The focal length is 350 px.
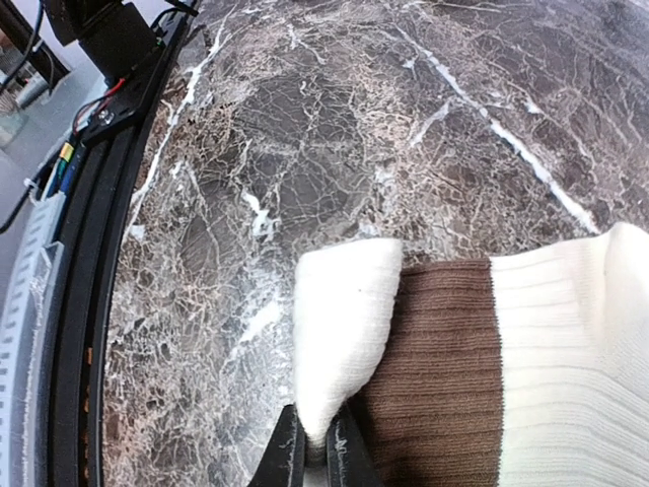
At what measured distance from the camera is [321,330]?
0.089 metres

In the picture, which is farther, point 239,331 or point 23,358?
point 23,358

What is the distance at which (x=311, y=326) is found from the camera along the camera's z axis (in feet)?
0.298

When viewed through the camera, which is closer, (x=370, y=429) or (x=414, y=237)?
(x=370, y=429)

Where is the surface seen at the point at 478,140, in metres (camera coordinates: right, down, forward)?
(0.069, -0.044, 0.132)

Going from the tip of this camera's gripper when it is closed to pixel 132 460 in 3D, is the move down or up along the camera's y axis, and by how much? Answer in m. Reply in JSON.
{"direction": "down", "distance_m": 0.035}

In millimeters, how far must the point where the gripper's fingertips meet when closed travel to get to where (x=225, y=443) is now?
36

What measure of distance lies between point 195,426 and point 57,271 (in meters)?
0.141

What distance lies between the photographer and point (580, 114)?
12.2 centimetres

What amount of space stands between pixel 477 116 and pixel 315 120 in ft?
0.257

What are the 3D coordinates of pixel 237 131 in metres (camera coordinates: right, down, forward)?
(-0.043, -0.062, 0.182)

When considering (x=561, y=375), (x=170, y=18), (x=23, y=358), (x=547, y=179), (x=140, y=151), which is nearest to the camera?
(x=561, y=375)

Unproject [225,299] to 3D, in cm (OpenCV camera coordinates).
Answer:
(-3.5, 2.2, 13.1)

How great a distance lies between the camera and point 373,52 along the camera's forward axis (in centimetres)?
18.4

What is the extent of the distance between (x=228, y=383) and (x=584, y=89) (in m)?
0.211

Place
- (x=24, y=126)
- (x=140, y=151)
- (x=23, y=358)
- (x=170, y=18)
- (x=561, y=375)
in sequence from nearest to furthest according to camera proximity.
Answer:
(x=561, y=375)
(x=23, y=358)
(x=140, y=151)
(x=170, y=18)
(x=24, y=126)

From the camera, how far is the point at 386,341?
0.096m

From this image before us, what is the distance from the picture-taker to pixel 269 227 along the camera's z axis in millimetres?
142

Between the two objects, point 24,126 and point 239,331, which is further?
point 24,126

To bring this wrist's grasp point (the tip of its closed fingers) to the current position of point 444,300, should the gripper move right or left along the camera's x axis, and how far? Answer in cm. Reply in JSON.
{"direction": "right", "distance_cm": 3.9}

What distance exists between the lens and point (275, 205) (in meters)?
0.147

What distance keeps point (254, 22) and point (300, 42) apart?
0.083 meters

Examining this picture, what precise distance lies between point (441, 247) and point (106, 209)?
0.187m

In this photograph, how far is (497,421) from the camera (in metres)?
0.079

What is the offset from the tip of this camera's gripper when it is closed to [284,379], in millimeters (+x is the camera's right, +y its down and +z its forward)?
(-11, -7, 16)

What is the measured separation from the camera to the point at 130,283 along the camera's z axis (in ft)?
0.497

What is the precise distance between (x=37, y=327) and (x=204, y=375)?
0.129 metres
